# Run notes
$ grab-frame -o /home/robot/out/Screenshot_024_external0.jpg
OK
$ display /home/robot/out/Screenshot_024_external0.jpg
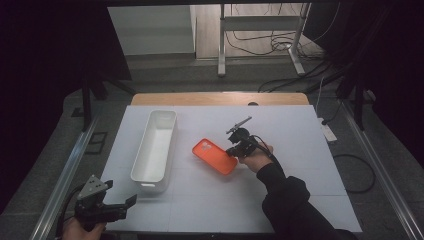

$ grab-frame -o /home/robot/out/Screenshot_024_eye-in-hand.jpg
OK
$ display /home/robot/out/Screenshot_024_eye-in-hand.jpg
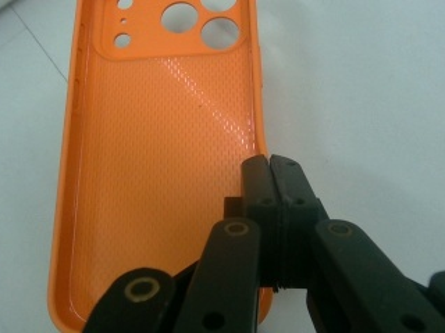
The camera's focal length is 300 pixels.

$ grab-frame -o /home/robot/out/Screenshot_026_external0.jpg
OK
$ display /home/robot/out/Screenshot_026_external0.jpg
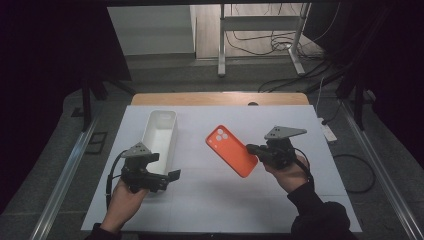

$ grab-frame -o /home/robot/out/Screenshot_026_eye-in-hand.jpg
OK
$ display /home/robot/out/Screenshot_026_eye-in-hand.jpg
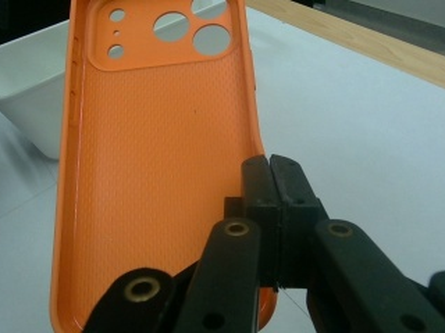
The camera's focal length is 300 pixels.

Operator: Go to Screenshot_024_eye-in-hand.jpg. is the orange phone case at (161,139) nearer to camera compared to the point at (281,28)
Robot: yes
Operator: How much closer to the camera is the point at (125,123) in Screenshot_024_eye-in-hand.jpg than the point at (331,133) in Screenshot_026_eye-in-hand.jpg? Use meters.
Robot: 0.177 m
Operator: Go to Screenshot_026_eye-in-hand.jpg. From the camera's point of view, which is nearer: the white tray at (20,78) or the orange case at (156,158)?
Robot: the orange case
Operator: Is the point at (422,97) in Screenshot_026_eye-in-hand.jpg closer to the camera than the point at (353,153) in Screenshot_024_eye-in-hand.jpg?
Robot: no
